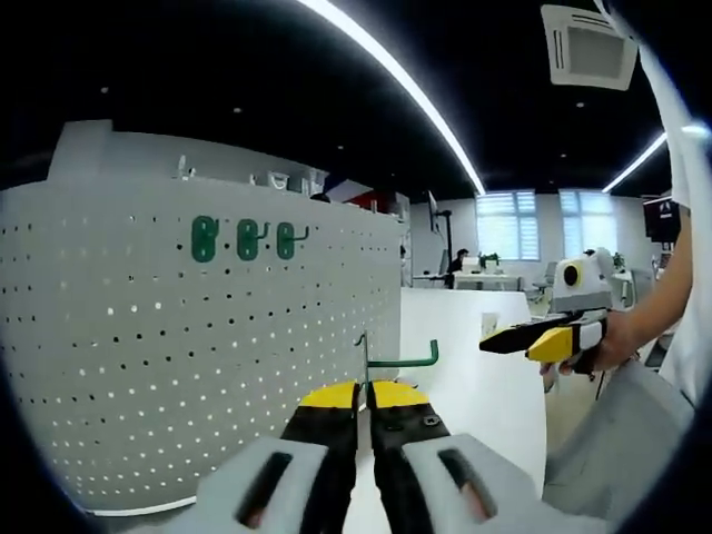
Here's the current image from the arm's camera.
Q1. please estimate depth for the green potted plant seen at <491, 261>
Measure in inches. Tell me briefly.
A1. It's about 141.3 inches away.

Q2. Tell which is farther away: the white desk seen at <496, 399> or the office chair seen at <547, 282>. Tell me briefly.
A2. That would be the office chair.

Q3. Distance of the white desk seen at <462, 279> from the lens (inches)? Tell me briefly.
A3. Around 128.5 inches.

